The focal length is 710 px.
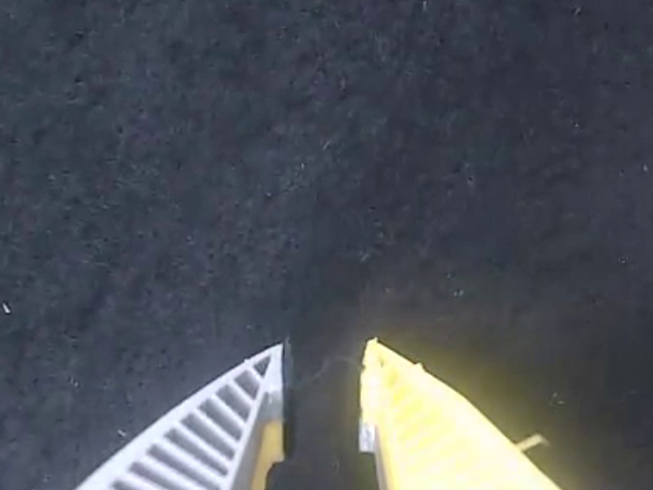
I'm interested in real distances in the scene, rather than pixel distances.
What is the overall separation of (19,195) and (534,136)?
5.13 inches

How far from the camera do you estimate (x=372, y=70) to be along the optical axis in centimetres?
18.8

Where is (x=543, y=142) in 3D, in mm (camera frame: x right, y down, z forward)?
(57, -27, 183)

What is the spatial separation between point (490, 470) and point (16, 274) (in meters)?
0.124

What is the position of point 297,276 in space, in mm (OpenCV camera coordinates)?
(-7, 8, 174)

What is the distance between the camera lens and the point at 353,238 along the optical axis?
0.578 feet

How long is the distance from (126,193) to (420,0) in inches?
3.67

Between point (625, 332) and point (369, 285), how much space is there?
0.213ft

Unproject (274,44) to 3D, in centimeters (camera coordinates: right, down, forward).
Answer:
(-1.4, -5.3, 18.9)

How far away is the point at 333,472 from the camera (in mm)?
162

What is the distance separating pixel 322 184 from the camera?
0.180 meters

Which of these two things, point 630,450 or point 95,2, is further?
point 95,2

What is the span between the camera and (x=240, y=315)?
0.171 meters

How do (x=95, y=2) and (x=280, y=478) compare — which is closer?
(x=280, y=478)

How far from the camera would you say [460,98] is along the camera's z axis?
186 mm

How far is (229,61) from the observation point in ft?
0.616

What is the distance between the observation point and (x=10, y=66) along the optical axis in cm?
18.7

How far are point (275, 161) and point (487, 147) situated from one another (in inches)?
2.16

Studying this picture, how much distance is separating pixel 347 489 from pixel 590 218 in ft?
0.297

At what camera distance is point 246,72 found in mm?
187
